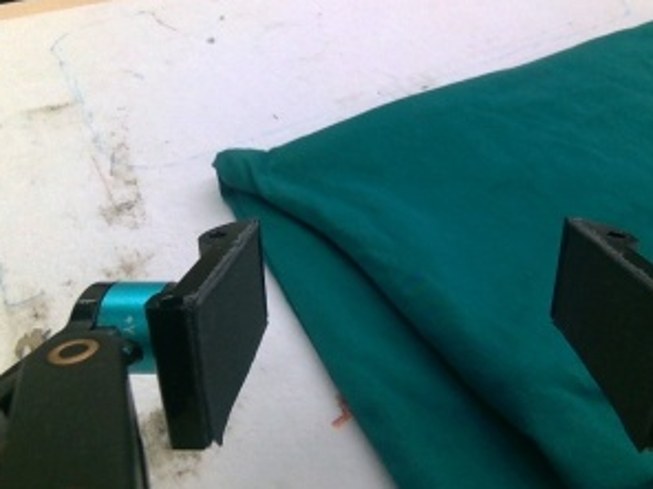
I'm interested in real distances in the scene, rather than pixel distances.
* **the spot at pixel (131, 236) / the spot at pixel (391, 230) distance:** 11.4 cm.
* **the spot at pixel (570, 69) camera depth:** 27.7 cm.
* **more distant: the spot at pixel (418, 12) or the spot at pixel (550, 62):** The spot at pixel (418, 12).
